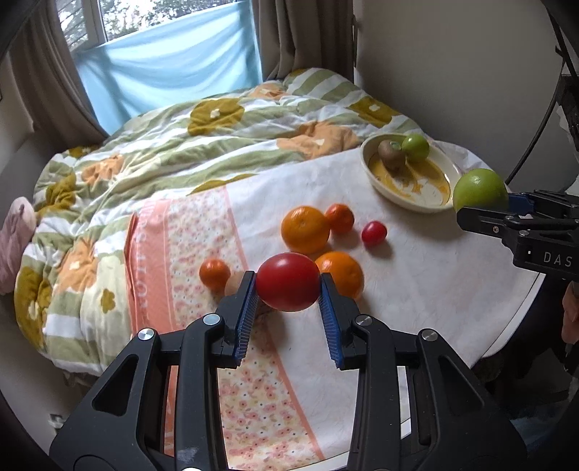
- small red tomato pixel: (x=373, y=234)
- flowered quilt in frame: True
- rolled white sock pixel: No rolled white sock visible
